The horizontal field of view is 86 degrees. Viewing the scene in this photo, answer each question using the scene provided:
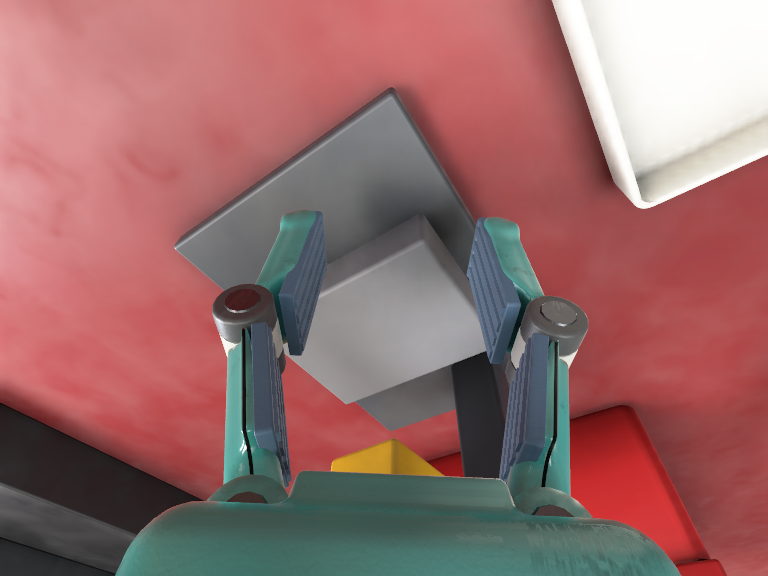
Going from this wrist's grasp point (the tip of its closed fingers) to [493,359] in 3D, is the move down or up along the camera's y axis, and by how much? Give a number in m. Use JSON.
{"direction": "down", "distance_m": 0.028}

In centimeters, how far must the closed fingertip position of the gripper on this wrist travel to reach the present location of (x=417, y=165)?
4.5

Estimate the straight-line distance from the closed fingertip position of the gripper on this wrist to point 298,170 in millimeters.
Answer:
59

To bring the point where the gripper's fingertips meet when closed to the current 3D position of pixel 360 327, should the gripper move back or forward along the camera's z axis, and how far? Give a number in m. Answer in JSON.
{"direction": "forward", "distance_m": 0.047}

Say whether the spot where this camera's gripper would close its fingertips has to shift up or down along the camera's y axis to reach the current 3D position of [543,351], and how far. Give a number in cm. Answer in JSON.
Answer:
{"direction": "down", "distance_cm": 2.2}

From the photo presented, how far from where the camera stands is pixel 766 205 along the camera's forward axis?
6.87 inches

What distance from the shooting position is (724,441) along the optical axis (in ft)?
0.96

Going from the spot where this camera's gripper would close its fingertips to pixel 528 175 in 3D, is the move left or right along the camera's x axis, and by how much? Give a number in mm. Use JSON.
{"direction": "right", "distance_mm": 55}

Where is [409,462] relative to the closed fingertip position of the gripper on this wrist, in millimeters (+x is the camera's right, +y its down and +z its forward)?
(3, 63, -5)

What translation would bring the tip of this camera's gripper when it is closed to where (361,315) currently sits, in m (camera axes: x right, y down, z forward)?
(-0.014, 0.020, 0.042)

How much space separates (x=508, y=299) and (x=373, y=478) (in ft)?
0.20

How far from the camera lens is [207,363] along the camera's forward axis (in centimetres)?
25.3

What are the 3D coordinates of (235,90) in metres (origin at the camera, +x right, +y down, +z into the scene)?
(-0.055, -0.073, 0.151)

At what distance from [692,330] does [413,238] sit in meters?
0.17

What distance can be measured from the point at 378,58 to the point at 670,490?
10.19 inches

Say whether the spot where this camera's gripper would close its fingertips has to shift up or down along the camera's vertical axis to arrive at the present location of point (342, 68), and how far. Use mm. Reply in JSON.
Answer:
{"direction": "up", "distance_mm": 70}

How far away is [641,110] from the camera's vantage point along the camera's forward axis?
14.9 centimetres

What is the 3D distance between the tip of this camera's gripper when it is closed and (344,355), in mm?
76

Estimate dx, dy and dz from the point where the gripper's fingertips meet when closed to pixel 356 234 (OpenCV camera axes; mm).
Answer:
(-17, -16, 42)

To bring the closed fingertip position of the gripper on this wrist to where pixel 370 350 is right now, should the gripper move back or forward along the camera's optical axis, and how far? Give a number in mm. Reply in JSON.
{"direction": "forward", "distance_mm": 57}
